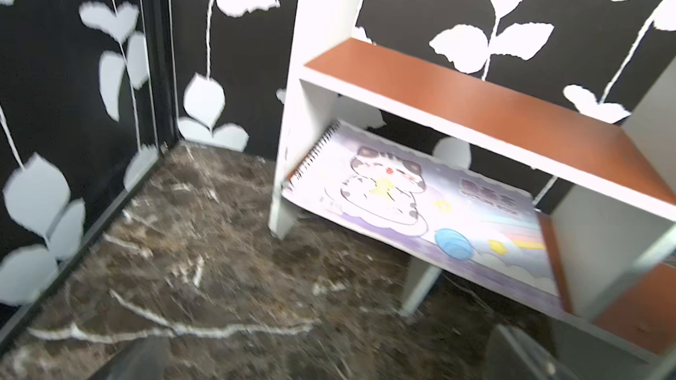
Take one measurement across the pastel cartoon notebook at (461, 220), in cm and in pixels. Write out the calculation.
Real size: about 28.1 cm
Edge pixels: (308, 154), (547, 257)
Apparent size = sqrt((547 - 308)^2 + (257 - 154)^2) = 260 px
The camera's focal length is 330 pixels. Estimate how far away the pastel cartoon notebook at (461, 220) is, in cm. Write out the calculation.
Distance from the camera = focal length * real size / apparent size = 330 * 28.1 / 260 = 35.7 cm
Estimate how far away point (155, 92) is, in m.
0.54
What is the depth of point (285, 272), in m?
0.42
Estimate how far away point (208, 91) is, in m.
0.57
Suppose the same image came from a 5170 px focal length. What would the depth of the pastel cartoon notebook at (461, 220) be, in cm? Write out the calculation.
Distance from the camera = focal length * real size / apparent size = 5170 * 28.1 / 260 = 558.8 cm
